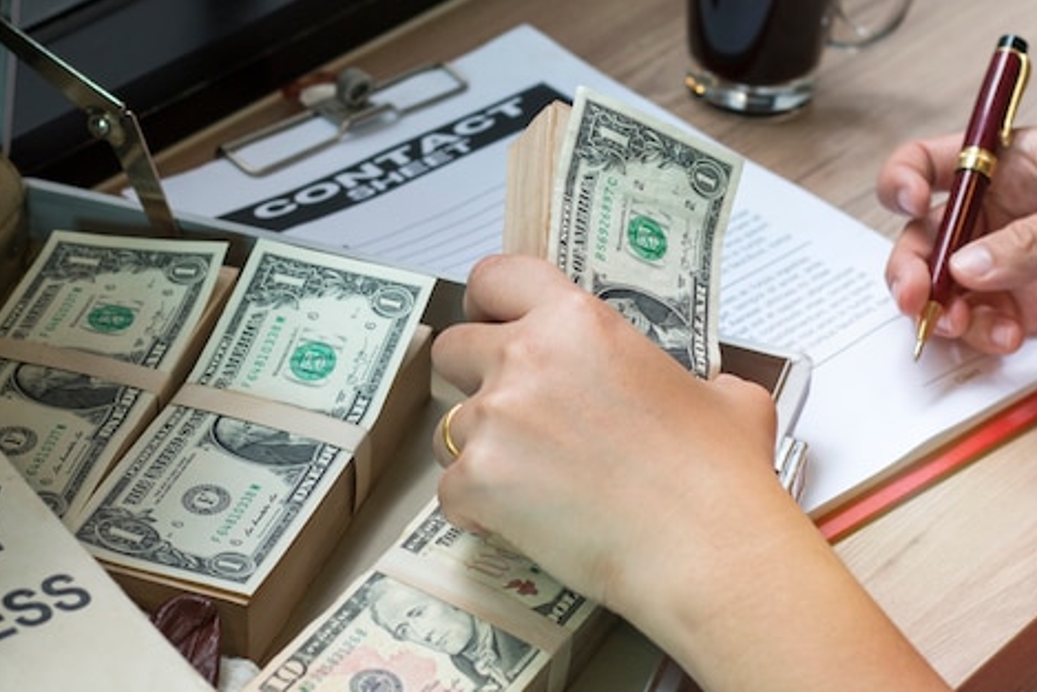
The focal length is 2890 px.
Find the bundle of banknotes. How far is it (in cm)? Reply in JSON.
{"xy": [268, 441], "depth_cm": 96.2}
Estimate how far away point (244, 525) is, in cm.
93.7
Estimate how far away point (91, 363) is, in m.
0.982
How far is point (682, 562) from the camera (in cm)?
91.2
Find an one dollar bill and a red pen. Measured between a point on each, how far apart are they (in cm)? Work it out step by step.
One dollar bill: pixel (644, 222), depth: about 102.0 cm
Red pen: pixel (976, 171), depth: about 114.0 cm
Gap across the image: about 13.3 cm
Depth gap = 114.0 - 102.0 = 12.0 cm
Straight-line distance = sqrt(gap across the image^2 + depth gap^2) = sqrt(13.3^2 + 12.0^2) = 17.9 cm
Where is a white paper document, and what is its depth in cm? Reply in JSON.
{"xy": [761, 273], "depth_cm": 117.0}
